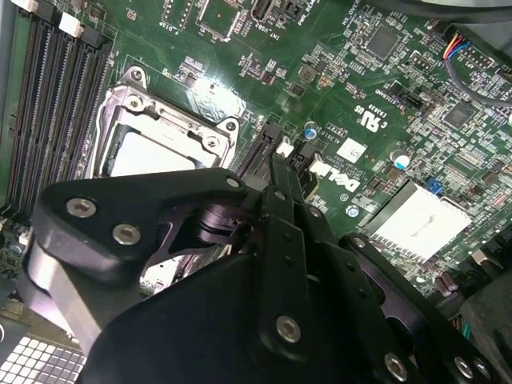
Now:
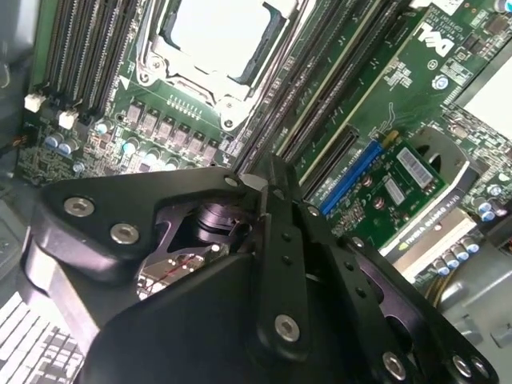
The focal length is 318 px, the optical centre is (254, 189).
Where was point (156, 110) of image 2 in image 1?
hidden
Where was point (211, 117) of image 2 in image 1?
hidden
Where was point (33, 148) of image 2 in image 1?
[2, 249]
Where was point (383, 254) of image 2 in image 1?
hidden
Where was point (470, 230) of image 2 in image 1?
hidden
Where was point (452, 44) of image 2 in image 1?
[358, 183]
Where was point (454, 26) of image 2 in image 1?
[358, 170]
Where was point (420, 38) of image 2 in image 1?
[330, 179]
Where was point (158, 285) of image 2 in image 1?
hidden
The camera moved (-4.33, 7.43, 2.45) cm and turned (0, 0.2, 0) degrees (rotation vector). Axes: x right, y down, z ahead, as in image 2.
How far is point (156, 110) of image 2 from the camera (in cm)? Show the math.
Match in image 1: hidden, so can't triangulate
Estimated depth ~ 19.6 cm
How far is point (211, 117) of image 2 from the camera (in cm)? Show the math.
Match in image 1: hidden, so can't triangulate
Estimated depth ~ 19.7 cm
